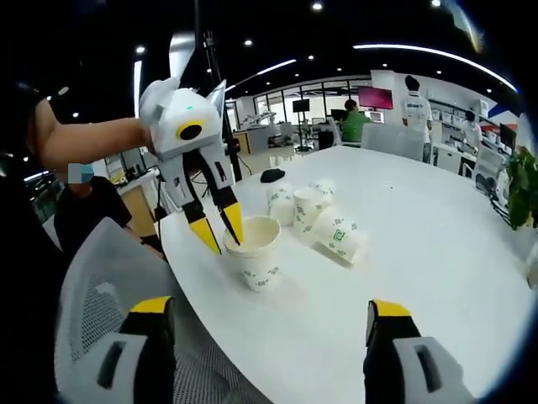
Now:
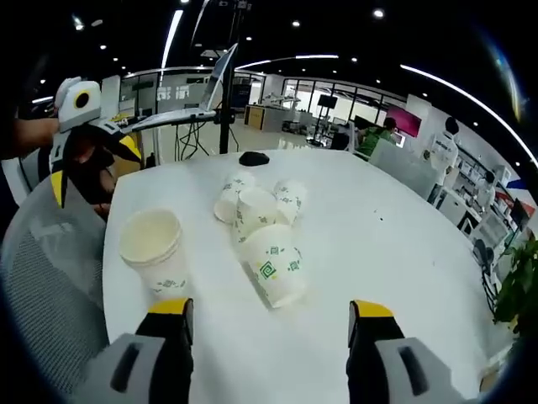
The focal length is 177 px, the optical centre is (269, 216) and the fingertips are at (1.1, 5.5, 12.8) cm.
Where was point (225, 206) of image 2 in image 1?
[281, 211]
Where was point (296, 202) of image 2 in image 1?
[330, 193]
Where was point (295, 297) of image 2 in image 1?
[363, 252]
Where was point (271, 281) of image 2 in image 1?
[344, 242]
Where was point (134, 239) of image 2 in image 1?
[249, 236]
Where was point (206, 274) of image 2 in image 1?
[290, 263]
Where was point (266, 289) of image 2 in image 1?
[342, 249]
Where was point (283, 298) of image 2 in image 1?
[356, 253]
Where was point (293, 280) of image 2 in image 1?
[359, 236]
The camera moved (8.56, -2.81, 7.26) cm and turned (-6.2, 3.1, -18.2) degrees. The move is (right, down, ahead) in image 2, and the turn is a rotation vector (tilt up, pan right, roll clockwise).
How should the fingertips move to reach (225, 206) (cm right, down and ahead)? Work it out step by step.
In image 1: (281, 211)
Lens distortion: small
Corrected for the turn = (281, 211) rotated by (6.2, -3.1, 18.2) degrees = (276, 195)
Shift in x = 276 − 225 = 51 px
Pixels from centre = 276 − 269 = 7 px
Depth = (focal length × move right − pixels from centre × move ahead) ÷ shift = (177 × 8.56 − 7 × 7.26) ÷ 51 = (1515.12 − 50.82) ÷ 51 = 1464.3 ÷ 51 = 28.7 cm
Right of the camera = (x − centre x) × depth ÷ focal length = (225 − 269) × 28.7 ÷ 177 = -7.1 cm
Down from the camera = (y − centre y) × depth ÷ focal length = (206 − 216) × 28.7 ÷ 177 = -1.6 cm
From the fingertips = (right, down, depth) − fingertips = (-7.1, -1.6, 28.7) − (1.1, 5.5, 12.8) = (-8.2, -7.1, 15.9) cm
Is that point where the fingertips would close? no
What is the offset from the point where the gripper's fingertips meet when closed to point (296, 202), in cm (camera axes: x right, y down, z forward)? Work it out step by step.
In image 1: (330, 193)
Lens distortion: too large to triangulate
Depth ≈ 30.5 cm
Right of the camera = (x − centre x) × depth ÷ focal length = (296 − 269) × 30.5 ÷ 177 = 4.7 cm
Down from the camera = (y − centre y) × depth ÷ focal length = (202 − 216) × 30.5 ÷ 177 = -2.4 cm
From the fingertips = (right, down, depth) − fingertips = (4.7, -2.4, 30.5) − (1.1, 5.5, 12.8) = (3.6, -7.9, 17.7) cm
Is that point where the fingertips would close? no
